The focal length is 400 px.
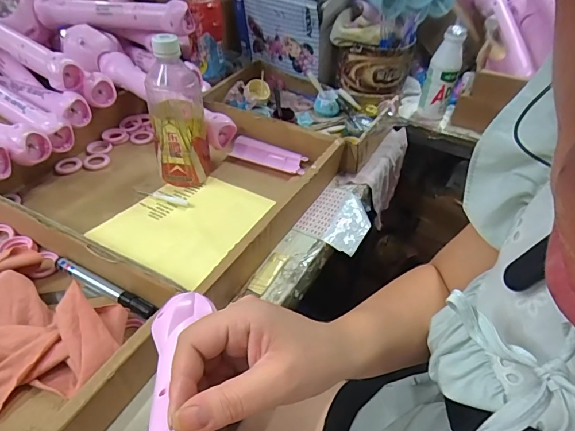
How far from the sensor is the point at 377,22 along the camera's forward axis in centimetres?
71.4

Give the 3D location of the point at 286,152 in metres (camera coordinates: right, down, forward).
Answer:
(-0.002, -0.095, 0.637)

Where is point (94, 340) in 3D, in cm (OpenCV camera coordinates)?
(-17.0, 11.1, 34.4)

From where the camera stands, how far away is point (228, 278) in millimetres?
415

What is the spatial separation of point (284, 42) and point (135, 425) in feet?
2.21

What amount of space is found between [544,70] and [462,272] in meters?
0.15

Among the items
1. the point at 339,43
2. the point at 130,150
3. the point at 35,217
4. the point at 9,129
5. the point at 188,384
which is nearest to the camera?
the point at 188,384

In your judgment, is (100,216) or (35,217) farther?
(100,216)

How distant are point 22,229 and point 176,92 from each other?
0.29m

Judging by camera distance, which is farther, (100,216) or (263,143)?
(263,143)

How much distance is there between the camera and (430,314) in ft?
1.04

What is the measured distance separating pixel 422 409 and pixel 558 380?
19.5cm

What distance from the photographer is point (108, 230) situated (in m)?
0.47

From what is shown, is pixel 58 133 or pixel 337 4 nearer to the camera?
pixel 58 133

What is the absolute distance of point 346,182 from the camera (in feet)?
2.01

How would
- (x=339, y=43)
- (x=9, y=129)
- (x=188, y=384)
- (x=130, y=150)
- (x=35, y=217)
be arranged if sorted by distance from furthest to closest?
(x=339, y=43) > (x=130, y=150) > (x=9, y=129) > (x=35, y=217) > (x=188, y=384)

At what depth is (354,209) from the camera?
0.56m

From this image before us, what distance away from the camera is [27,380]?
339 mm

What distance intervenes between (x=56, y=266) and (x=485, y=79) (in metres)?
0.71

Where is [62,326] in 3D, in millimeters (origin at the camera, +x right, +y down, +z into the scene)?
(-205, 102, 356)

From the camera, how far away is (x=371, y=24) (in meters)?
0.71

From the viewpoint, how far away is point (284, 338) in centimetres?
22.2

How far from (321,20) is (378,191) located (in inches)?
11.87
